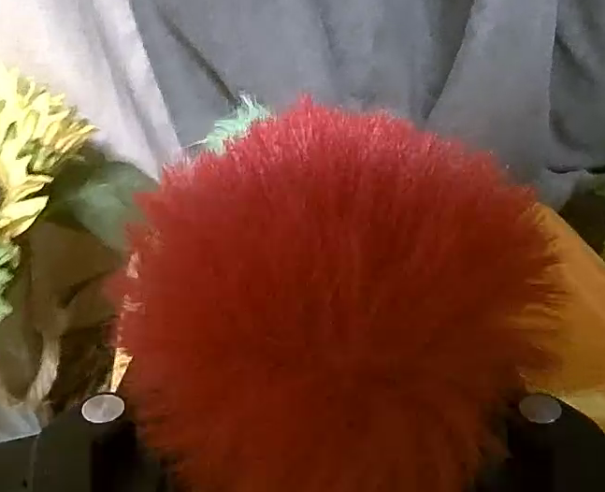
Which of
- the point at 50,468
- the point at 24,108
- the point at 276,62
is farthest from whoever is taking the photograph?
the point at 276,62

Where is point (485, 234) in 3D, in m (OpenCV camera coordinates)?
(0.029, -0.001, 0.088)

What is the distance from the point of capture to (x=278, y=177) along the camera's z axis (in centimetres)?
8.9

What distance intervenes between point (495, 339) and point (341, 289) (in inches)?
1.01

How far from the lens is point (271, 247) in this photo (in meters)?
0.084

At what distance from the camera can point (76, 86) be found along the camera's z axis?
0.379 meters

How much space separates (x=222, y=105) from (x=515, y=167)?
254 mm

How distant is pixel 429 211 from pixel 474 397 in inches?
1.15

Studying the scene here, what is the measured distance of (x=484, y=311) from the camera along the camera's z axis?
85 millimetres

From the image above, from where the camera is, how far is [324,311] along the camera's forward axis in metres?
0.080

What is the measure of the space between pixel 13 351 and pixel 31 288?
0.042 metres

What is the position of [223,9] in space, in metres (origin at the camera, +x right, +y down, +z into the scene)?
(-0.055, -0.158, 0.363)

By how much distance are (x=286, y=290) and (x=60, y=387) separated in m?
0.433

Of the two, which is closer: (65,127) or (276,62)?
(65,127)

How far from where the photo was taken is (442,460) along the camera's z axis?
0.077m

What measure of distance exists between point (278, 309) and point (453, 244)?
28mm

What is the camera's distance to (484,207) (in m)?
0.090

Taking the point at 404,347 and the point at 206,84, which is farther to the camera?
the point at 206,84

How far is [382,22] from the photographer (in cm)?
39.2

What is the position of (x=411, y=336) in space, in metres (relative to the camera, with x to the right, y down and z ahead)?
(0.015, 0.013, 0.080)

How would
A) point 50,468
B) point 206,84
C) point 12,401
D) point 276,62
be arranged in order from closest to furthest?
point 50,468, point 12,401, point 276,62, point 206,84

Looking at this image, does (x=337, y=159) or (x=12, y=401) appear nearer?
(x=337, y=159)

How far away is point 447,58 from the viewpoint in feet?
1.312
